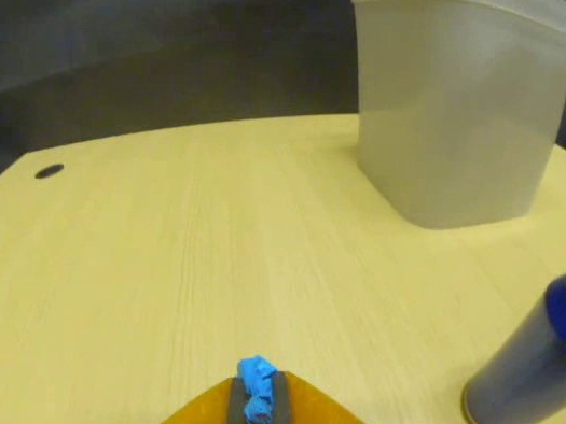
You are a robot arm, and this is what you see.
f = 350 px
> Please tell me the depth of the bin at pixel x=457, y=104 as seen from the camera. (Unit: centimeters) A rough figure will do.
It's 26 centimeters away.
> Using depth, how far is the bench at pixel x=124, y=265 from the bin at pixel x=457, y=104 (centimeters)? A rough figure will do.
Looks like 34 centimeters.
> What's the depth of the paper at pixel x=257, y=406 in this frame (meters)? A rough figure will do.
It's roughly 0.11 meters from the lens.
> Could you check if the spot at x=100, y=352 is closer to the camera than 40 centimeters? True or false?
True
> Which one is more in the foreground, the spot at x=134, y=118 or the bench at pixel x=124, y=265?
Looks like the bench at pixel x=124, y=265.
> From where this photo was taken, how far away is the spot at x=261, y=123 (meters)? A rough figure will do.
Estimated at 0.66 meters.
